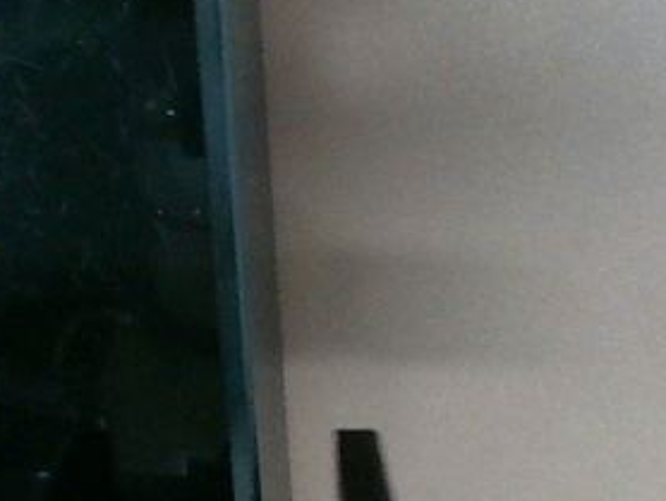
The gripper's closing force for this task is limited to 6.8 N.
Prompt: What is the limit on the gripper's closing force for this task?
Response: 6.8 N

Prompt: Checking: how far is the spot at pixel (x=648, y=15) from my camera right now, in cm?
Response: Roughly 20.9 centimeters

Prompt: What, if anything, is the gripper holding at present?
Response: The gripper does not appear to be holding anything.

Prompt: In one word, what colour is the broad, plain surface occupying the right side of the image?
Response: Beige

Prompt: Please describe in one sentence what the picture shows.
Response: The picture shows a dark, glossy surface with a bluish edge on the left, a plain pale greyish-beige surface on the right, and a dark finger-like shape at the bottom.

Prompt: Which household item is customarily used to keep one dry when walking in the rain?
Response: An umbrella

